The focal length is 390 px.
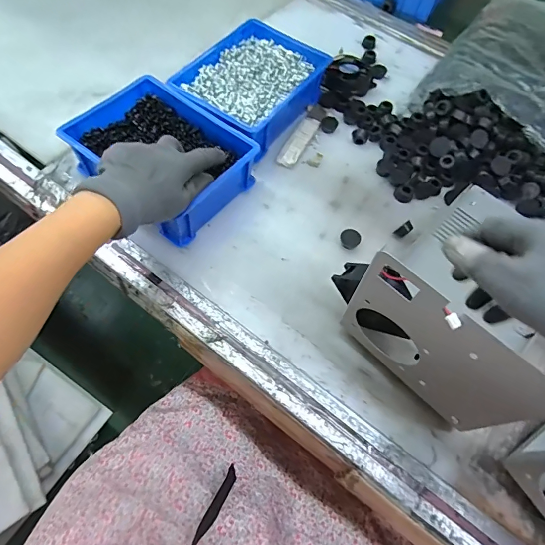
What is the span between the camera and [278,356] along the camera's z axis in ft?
1.35

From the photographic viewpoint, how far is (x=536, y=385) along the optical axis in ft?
0.83

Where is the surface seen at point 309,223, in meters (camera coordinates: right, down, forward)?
(0.047, -0.062, 0.497)

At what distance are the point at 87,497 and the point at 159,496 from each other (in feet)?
0.24

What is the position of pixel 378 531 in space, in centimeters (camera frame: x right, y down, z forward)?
(12.4, 30.2, 46.0)

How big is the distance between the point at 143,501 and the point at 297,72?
571 mm

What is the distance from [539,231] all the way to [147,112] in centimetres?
46.1

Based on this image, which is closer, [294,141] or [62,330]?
[294,141]

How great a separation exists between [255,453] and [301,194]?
1.120ft

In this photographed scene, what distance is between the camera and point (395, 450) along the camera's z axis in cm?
37.7

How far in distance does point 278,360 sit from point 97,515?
0.24 metres

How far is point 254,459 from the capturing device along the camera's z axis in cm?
50.4

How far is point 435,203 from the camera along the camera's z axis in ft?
1.69

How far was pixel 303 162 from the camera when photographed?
54.3cm

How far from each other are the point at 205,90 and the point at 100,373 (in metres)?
0.89

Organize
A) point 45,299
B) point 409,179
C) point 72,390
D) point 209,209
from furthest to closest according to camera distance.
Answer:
point 72,390 > point 409,179 > point 209,209 > point 45,299

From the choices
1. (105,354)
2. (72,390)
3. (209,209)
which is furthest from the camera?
(105,354)

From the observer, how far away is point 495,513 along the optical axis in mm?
364

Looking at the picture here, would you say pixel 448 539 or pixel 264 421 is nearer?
pixel 448 539

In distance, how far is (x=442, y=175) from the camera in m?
0.53

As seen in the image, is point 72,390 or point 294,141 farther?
point 72,390

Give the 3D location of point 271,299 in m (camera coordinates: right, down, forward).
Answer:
(-0.001, 0.031, 0.447)

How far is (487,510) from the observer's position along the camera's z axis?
0.36 m
